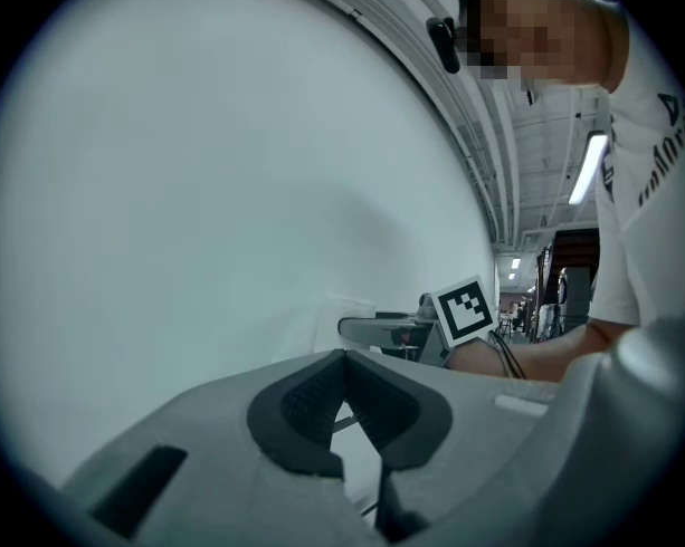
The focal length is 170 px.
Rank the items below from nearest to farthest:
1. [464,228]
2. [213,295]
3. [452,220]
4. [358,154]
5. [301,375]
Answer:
1. [301,375]
2. [213,295]
3. [358,154]
4. [452,220]
5. [464,228]

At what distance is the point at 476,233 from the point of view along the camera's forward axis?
132.2 centimetres

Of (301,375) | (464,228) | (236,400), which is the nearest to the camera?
(236,400)

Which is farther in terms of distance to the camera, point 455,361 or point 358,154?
point 358,154

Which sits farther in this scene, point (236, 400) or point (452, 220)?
point (452, 220)

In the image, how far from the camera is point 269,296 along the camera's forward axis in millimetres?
233

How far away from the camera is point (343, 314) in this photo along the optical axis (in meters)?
0.253

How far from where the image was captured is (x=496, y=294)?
317.3cm

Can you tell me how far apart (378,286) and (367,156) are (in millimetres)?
326

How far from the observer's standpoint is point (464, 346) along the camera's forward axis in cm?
16.8

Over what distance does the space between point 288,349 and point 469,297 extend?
259 millimetres

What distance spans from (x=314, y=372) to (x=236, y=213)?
8.87 inches

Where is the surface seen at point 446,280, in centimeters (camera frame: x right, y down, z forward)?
(47.1, 3.4, 69.4)

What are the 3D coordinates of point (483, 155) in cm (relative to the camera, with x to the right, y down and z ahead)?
(126.2, -105.5, 105.2)

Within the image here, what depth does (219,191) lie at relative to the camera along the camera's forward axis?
0.186 meters

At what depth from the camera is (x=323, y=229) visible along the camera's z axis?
0.957 ft

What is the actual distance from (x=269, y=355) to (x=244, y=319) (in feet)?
0.220

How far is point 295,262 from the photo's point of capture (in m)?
0.259

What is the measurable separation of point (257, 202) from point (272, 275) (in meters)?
0.109

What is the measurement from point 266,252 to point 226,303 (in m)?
0.089

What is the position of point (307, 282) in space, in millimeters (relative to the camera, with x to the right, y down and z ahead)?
(-57, 16, 272)

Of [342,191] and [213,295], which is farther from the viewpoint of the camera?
[342,191]

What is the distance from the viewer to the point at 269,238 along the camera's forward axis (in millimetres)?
233
